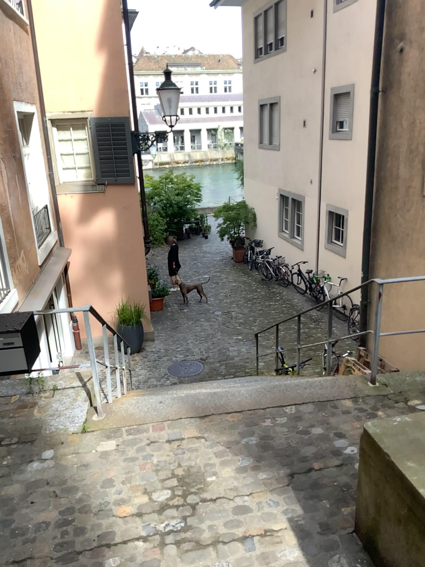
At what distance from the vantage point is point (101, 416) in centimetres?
358

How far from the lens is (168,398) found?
3793 mm

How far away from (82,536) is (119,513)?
9.0 inches

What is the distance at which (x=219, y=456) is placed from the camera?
3082 millimetres

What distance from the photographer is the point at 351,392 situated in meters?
3.74

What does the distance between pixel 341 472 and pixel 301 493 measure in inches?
12.5

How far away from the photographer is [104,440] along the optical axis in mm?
3285

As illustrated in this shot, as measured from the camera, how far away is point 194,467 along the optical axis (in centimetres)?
299

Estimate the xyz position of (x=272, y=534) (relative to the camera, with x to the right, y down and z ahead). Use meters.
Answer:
(0.32, 1.35, 2.47)

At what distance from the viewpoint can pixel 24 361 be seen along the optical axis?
308 centimetres

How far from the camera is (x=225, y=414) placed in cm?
355

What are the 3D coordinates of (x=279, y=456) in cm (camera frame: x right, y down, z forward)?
(44, 116, 305)

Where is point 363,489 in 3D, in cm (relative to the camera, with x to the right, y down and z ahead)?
(73, 103, 227)

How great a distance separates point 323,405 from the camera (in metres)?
3.60

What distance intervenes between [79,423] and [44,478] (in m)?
0.58
